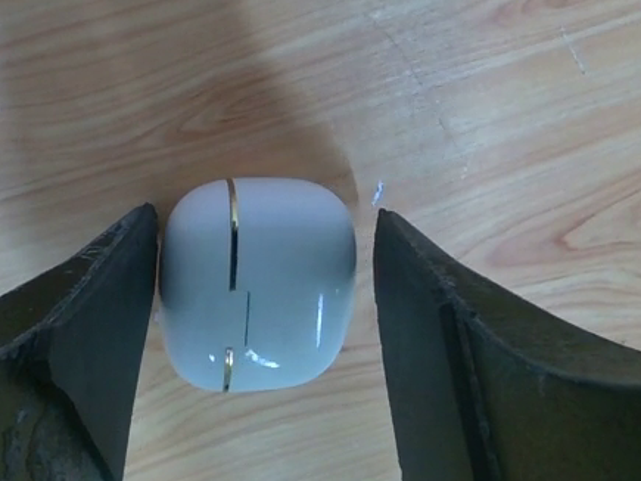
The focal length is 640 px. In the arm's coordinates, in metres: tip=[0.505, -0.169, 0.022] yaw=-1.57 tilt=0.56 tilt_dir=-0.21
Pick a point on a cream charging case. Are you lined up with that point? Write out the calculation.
Cream charging case: at (257, 263)
Where the gripper would land: (264, 222)
Offset right in the picture: about -0.004 m
Offset up in the picture: about -0.001 m
Picture right, in the arm's axes = (cos(yaw), sin(yaw)) = (cos(-1.57), sin(-1.57)) = (0.001, -1.000)
Picture up, in the arm's axes = (-sin(yaw), cos(yaw)) = (1.000, 0.001)
Move = offset right * picture right + offset up * picture up = -0.004 * (0.001, -1.000) + (-0.001) * (1.000, 0.001) = (-0.001, 0.004) m
Target = tip + move = (0.505, -0.169) + (-0.001, 0.004) = (0.504, -0.165) m
Length of the move = sqrt((-0.001)^2 + 0.004^2) = 0.004 m
Lined up (within 0.02 m)? 0.004 < 0.02, so yes
